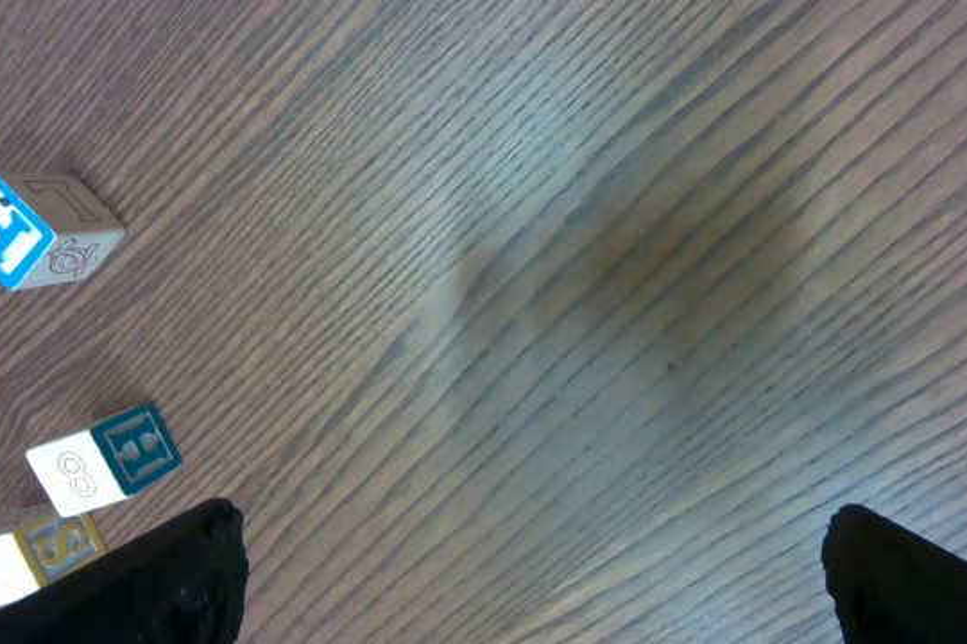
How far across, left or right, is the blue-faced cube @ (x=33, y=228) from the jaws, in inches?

It comes to 7.2 in left.

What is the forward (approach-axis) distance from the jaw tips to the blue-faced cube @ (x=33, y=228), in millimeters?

125 mm from the fingertips.

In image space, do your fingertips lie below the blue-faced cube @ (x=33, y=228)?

Yes.

